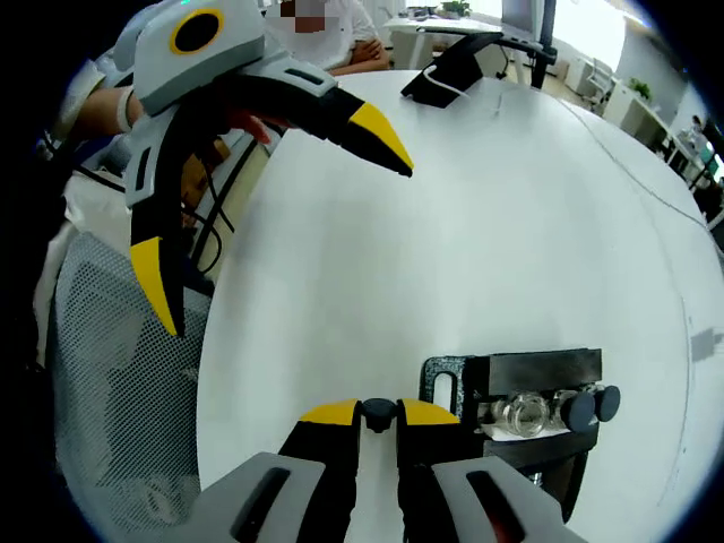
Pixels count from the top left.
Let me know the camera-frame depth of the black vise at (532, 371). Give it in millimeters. 94 mm
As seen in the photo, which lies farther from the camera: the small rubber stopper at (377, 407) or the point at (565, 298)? The point at (565, 298)
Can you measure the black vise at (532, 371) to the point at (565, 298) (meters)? 0.094 m
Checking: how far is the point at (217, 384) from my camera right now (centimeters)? 15.3 cm
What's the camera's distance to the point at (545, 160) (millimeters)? 199 mm
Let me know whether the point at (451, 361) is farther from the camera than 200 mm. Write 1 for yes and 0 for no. 0
